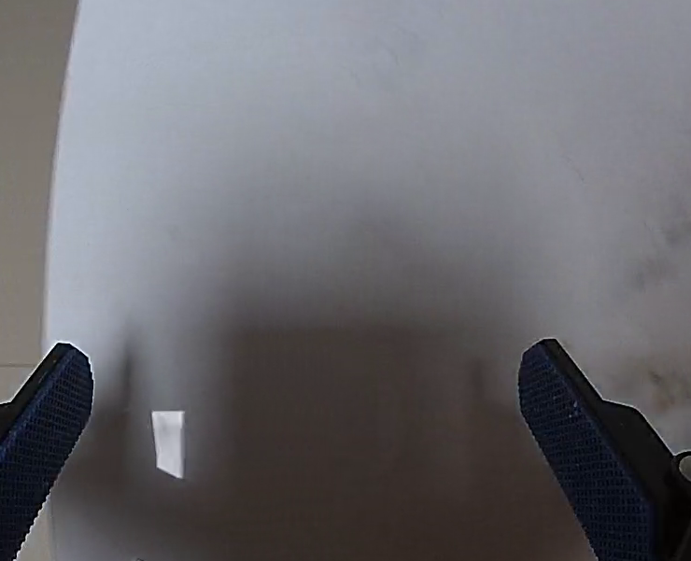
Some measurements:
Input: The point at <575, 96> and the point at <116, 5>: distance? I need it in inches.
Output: Approx. 6.6 inches
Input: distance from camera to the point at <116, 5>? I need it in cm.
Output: Approx. 17.3 centimeters
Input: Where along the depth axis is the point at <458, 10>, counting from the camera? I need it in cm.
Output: Approx. 19.0 centimeters
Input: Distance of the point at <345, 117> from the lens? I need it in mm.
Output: Approx. 173 millimeters
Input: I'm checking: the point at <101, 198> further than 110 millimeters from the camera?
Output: Yes
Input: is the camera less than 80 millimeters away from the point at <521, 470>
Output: No
